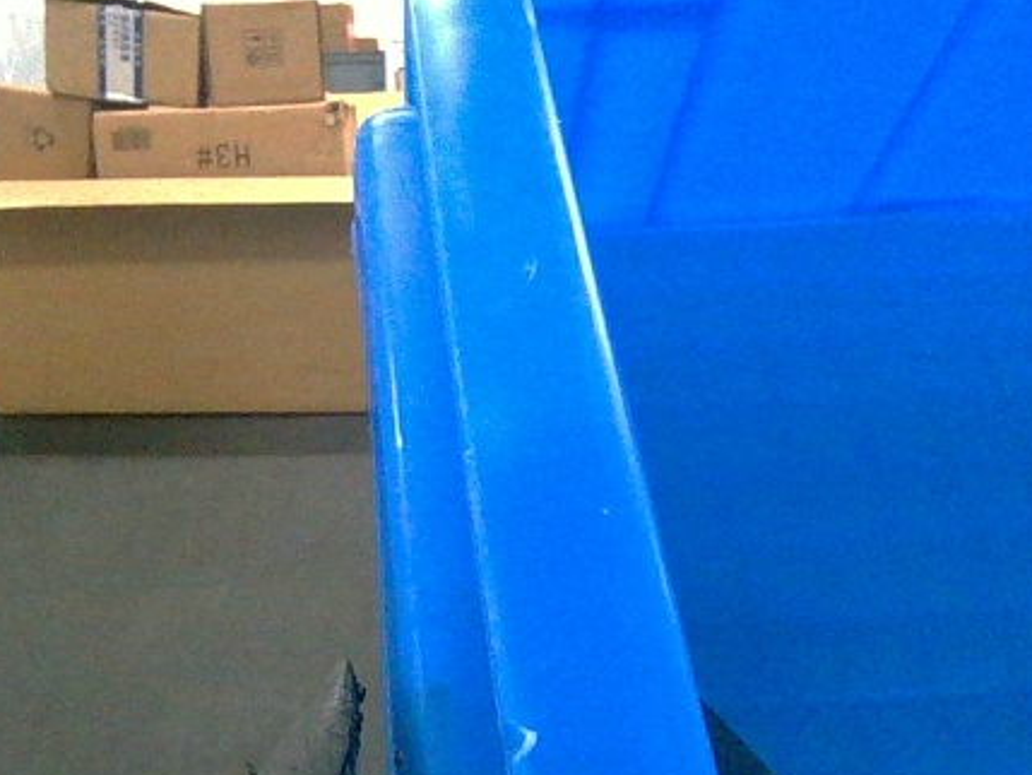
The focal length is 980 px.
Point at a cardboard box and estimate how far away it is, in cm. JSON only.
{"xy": [119, 51], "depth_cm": 98.8}
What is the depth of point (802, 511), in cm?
26.0
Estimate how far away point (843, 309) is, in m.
0.289
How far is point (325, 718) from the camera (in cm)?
9.3
